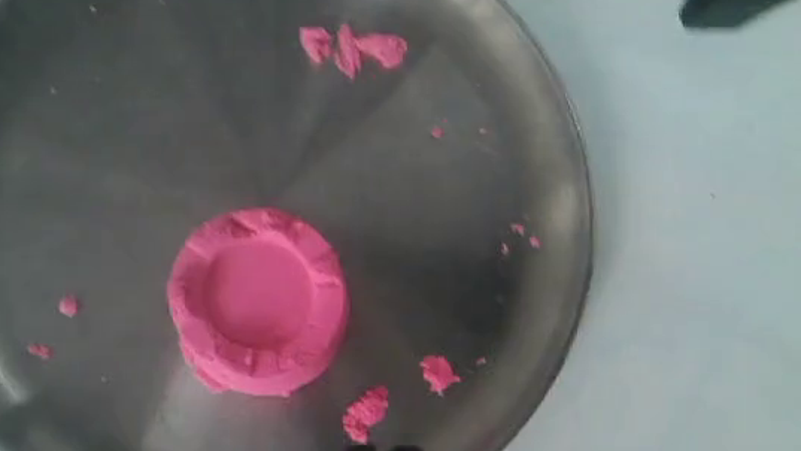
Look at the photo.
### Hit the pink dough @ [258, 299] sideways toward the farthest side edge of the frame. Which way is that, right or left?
right

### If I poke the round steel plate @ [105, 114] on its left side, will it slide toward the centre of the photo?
yes

